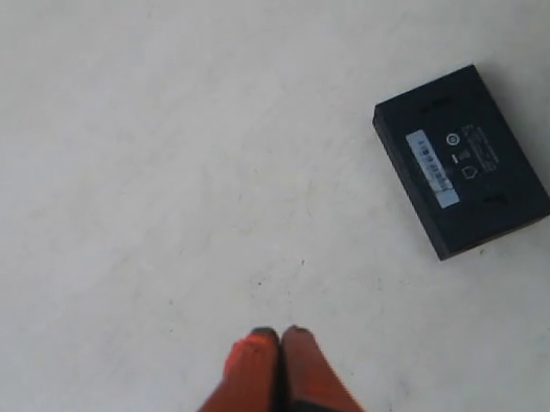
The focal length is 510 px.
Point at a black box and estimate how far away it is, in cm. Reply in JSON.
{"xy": [468, 178], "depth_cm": 23.8}
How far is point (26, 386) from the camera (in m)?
0.263
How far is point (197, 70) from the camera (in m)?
0.293
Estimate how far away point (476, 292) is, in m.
0.249
